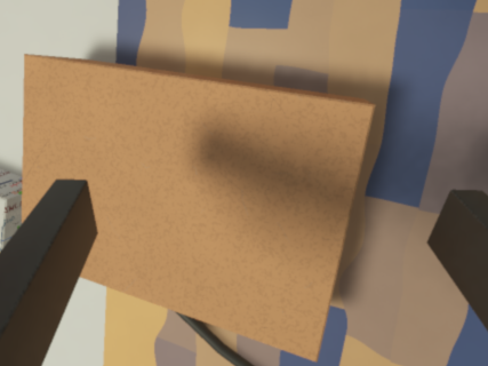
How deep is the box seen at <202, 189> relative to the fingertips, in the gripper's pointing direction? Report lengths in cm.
4.4 centimeters
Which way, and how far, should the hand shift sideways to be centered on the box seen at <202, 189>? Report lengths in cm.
2.2 centimeters left
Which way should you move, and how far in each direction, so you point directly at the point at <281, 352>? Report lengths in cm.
2.5 centimeters right, 14.4 centimeters down
